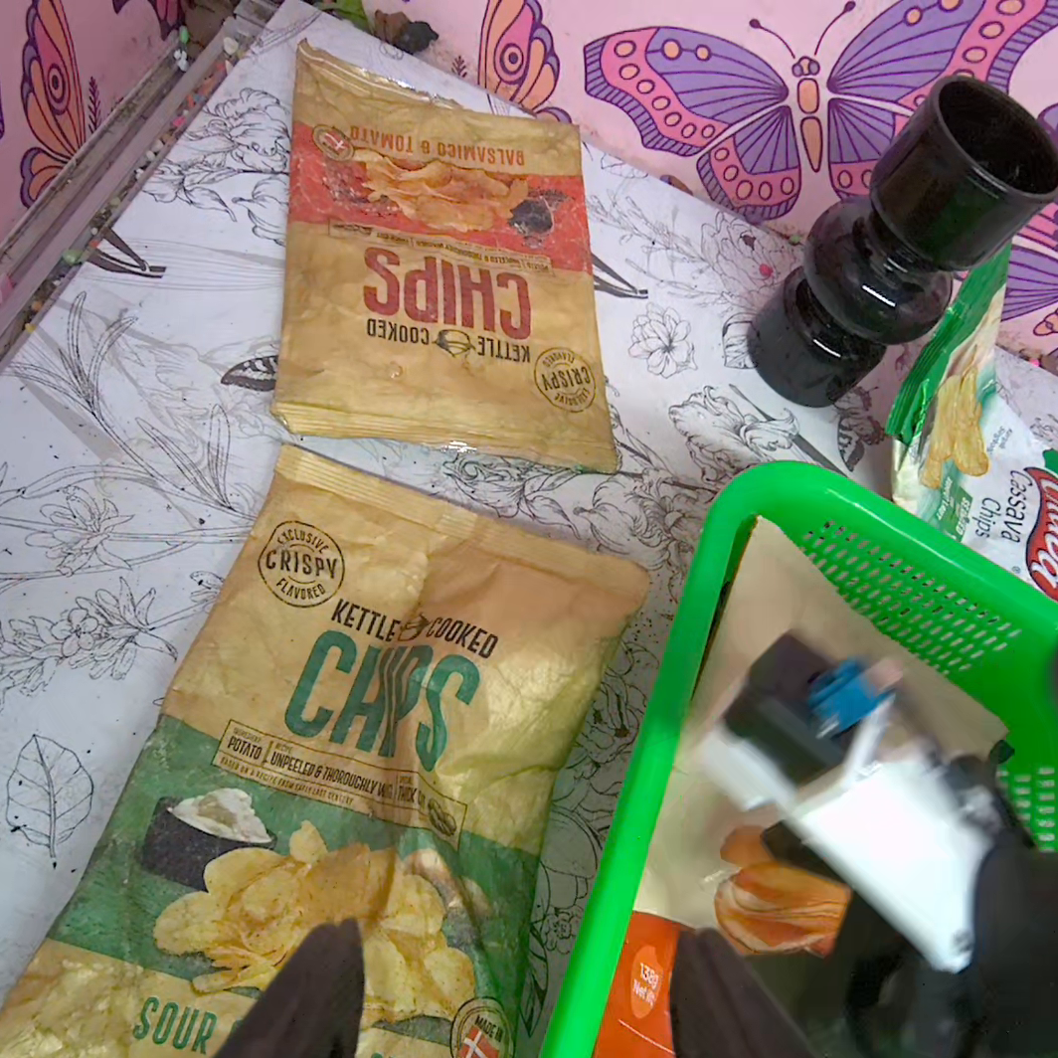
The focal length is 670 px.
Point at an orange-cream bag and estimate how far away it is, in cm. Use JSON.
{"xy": [437, 325], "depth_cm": 41.9}
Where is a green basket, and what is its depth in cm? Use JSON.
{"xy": [934, 594], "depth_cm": 36.4}
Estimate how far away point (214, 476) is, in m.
0.366
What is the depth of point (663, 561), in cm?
42.8
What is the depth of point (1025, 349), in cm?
64.2
